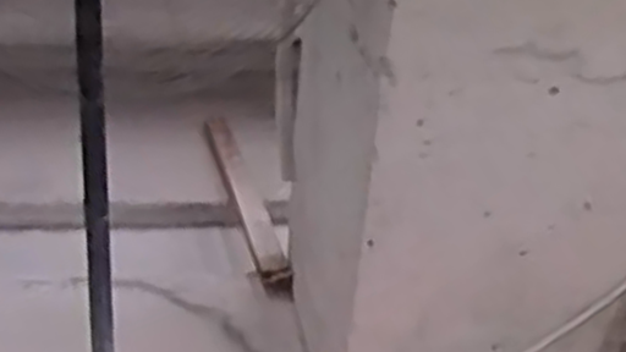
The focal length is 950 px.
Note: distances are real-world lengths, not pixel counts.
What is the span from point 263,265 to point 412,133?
771mm

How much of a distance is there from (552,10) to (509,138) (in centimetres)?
22.1

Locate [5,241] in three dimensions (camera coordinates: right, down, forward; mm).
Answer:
(-744, 160, 2377)

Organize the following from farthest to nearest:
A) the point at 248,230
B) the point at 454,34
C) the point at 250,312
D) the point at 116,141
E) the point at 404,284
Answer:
the point at 116,141 > the point at 248,230 > the point at 250,312 > the point at 404,284 > the point at 454,34

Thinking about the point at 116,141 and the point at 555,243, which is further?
the point at 116,141

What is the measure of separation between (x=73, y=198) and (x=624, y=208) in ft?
4.63

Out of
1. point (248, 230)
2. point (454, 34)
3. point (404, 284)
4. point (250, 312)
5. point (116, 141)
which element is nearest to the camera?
point (454, 34)

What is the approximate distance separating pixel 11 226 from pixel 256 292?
0.69 meters

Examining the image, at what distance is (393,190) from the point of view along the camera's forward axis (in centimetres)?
149.4

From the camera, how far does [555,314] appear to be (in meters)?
1.67

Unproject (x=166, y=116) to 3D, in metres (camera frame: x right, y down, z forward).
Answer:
(-0.400, -0.163, 2.668)

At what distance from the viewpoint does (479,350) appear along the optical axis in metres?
1.69

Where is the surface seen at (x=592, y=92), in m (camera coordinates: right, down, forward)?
(0.441, -0.132, 1.479)

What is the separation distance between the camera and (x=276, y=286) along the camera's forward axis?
2.08 meters

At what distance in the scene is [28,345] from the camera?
1913 millimetres

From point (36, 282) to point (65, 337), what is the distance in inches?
7.32

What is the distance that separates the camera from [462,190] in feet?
5.03

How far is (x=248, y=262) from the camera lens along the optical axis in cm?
217.1

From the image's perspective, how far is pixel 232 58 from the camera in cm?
273.0

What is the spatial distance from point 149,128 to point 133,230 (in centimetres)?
37.2

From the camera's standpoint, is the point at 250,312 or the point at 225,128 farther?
the point at 225,128

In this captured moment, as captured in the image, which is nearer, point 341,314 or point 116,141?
point 341,314

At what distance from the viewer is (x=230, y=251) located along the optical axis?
224.9 centimetres
